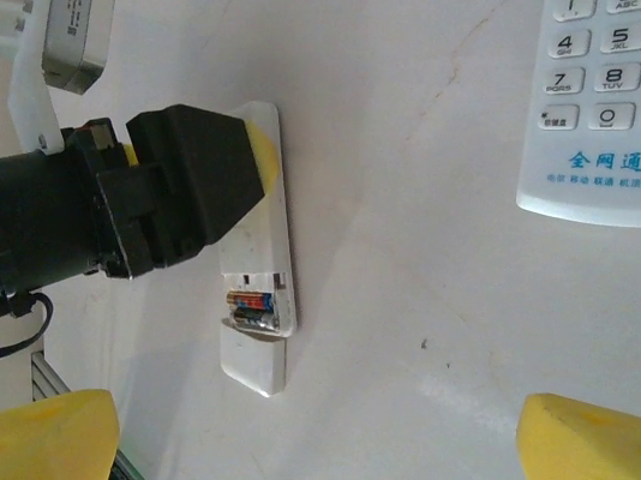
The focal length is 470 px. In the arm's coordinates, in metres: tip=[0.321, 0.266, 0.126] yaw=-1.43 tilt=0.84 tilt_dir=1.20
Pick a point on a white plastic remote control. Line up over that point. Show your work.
White plastic remote control: at (610, 145)
Spot straight below the gripper: (529, 316)
Offset right in the image ≈ 0.028 m
Offset up in the image ≈ 0.058 m
Image right, in the arm's axes = (cos(yaw), sin(yaw)) = (cos(-1.43), sin(-1.43)) = (0.140, -0.990)
Image up, in the arm's axes = (-sin(yaw), cos(yaw)) = (0.990, 0.140)
Move = offset right × image right + offset up × image up = 0.028 × (0.140, -0.990) + 0.058 × (0.990, 0.140) = (0.061, -0.020) m
New position = tip + move = (0.321, 0.266) + (0.061, -0.020) = (0.382, 0.246) m
Distance to move = √(0.061² + (-0.020)²) = 0.064 m
Lined up before moving (within 0.02 m)? 0.064 ≥ 0.02, so no
